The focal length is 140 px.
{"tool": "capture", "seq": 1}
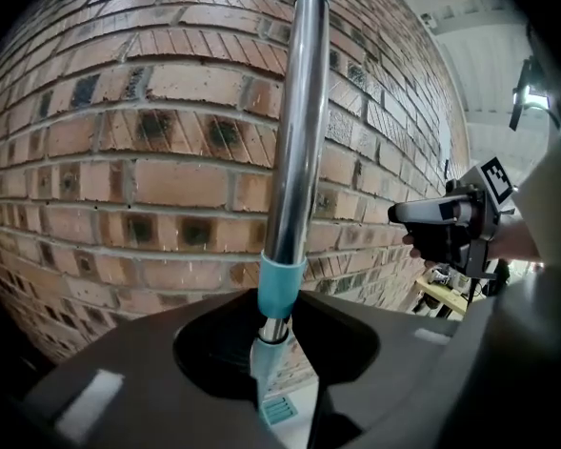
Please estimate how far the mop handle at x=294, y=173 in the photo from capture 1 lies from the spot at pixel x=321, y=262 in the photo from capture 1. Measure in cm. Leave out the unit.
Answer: 22.7
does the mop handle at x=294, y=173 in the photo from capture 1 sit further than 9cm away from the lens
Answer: No.
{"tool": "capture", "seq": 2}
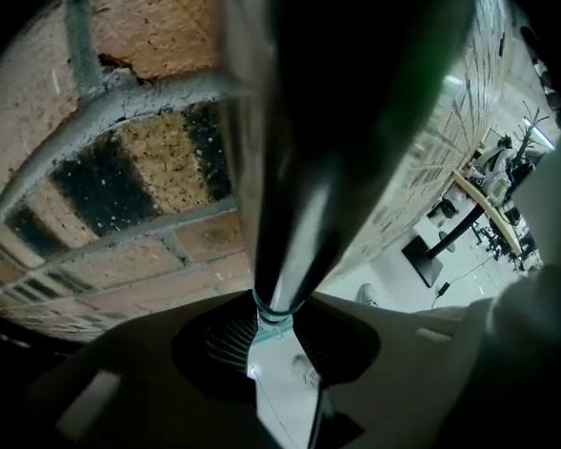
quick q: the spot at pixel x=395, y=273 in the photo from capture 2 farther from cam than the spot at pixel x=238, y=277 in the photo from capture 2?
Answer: Yes.
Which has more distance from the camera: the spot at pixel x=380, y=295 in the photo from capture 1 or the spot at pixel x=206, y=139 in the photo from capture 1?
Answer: spot at pixel x=380, y=295 in the photo from capture 1
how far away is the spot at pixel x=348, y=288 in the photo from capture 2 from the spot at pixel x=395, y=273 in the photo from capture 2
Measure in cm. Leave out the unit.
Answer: 49.4
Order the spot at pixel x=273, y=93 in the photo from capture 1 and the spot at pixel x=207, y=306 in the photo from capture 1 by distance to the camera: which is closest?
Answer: spot at pixel x=207, y=306 in the photo from capture 1
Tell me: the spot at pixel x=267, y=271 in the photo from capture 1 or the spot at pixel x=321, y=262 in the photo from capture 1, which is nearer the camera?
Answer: spot at pixel x=267, y=271 in the photo from capture 1
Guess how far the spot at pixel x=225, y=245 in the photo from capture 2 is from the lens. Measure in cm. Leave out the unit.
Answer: 11.2
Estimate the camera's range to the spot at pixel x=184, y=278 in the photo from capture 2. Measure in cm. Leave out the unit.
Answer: 12.2
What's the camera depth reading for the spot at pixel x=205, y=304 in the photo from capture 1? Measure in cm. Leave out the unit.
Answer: 6.4
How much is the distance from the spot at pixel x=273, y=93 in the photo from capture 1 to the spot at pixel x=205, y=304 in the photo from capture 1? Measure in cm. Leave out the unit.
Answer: 22.1
